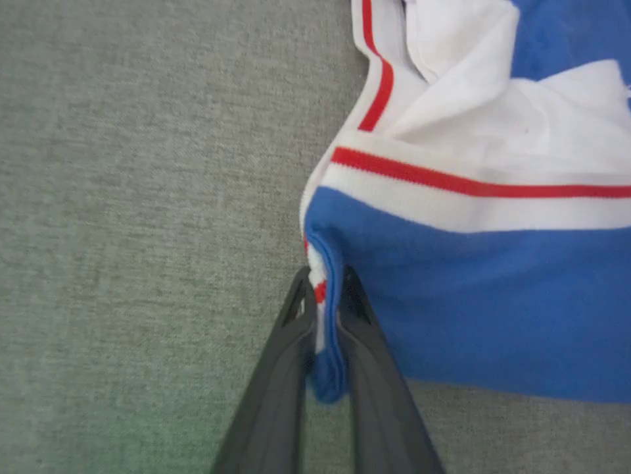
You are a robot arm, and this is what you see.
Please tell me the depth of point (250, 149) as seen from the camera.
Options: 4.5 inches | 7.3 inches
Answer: 4.5 inches
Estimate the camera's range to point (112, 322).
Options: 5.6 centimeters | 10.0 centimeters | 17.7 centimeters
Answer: 10.0 centimeters
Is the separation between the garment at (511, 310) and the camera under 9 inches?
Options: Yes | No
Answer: Yes
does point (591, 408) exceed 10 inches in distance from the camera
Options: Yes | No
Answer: No
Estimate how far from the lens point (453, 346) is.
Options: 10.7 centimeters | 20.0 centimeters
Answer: 10.7 centimeters
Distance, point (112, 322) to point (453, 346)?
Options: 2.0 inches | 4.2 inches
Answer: 4.2 inches
